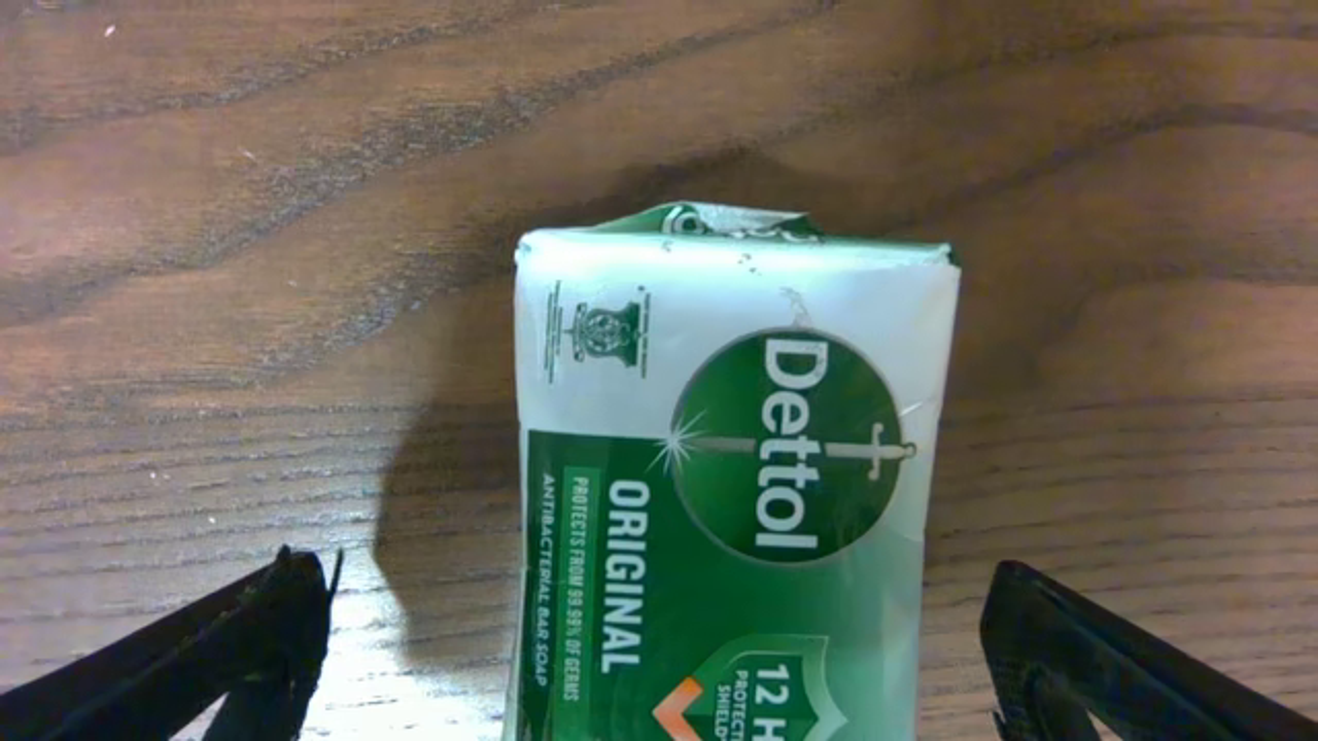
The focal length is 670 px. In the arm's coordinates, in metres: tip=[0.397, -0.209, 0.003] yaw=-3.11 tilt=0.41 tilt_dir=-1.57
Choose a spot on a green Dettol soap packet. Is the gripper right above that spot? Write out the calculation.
Green Dettol soap packet: at (734, 474)
Going straight down, the gripper lands at: (651, 612)
Error right in the picture ≈ 0.010 m
Error up in the picture ≈ 0.023 m
Picture right, in the arm's axes = (cos(yaw), sin(yaw)) = (cos(-3.11), sin(-3.11)) = (-1.000, -0.032)
Picture up, in the arm's axes = (-sin(yaw), cos(yaw)) = (0.032, -1.000)
Move = error right × picture right + error up × picture up = 0.010 × (-1.000, -0.032) + 0.023 × (0.032, -1.000) = (-0.009, -0.023) m
Goal = tip + move = (0.397, -0.209) + (-0.009, -0.023) = (0.388, -0.232) m
Length of the move = √((-0.009)² + (-0.023)²) = 0.025 m
Lined up (within 0.02 m)? 0.025 ≥ 0.02, so no
